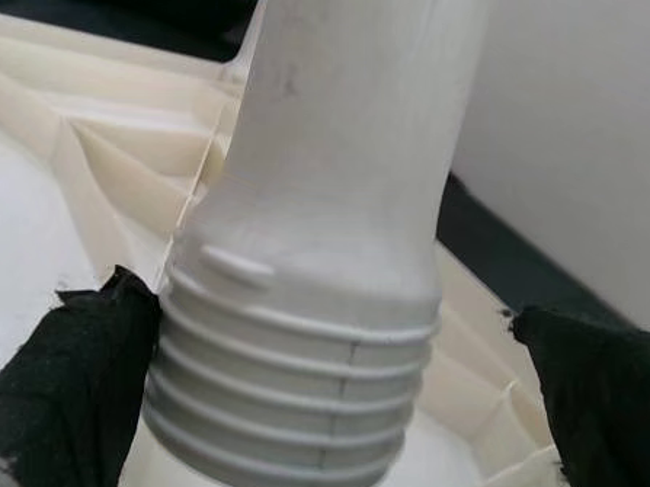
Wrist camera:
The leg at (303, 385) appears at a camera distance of 3 inches.
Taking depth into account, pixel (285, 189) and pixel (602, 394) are 2 inches apart.
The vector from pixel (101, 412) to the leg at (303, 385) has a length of 1 inch.
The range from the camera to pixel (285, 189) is 3 inches.
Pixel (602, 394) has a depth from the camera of 3 inches.
